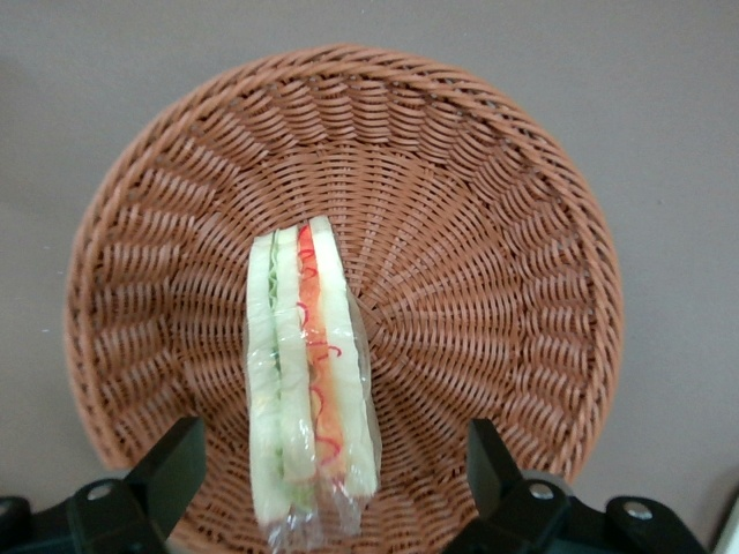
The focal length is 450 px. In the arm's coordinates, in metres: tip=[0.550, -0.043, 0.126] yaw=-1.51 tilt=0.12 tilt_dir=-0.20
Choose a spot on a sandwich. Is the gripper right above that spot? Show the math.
Sandwich: at (307, 382)
Going straight down, the gripper lands at: (340, 412)
Offset right in the image: about -0.013 m
Offset up in the image: about 0.011 m
Image right, in the arm's axes = (cos(yaw), sin(yaw)) = (cos(-1.51), sin(-1.51)) = (0.061, -0.998)
Image up, in the arm's axes = (-sin(yaw), cos(yaw)) = (0.998, 0.061)
Move = offset right * image right + offset up * image up = -0.013 * (0.061, -0.998) + 0.011 * (0.998, 0.061) = (0.010, 0.014) m
New position = tip + move = (0.550, -0.043) + (0.010, 0.014) = (0.560, -0.029) m
Distance to move = sqrt(0.010^2 + 0.014^2) = 0.017 m
Lined up (within 0.02 m)? 0.017 < 0.02, so yes
